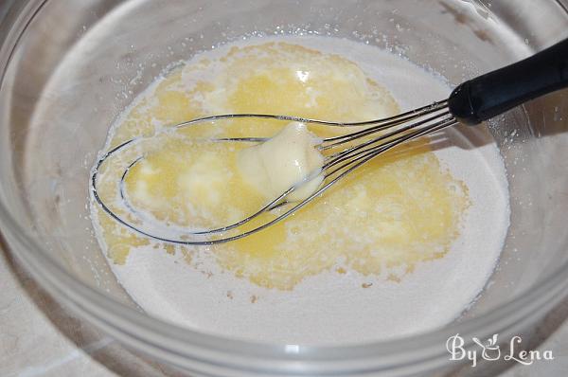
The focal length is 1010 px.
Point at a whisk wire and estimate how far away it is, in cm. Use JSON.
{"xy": [329, 169], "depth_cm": 43.0}
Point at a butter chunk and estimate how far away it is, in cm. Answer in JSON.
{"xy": [284, 164], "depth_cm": 41.1}
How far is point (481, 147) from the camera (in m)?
0.46
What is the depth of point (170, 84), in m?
0.47
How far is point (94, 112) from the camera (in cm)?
45.3
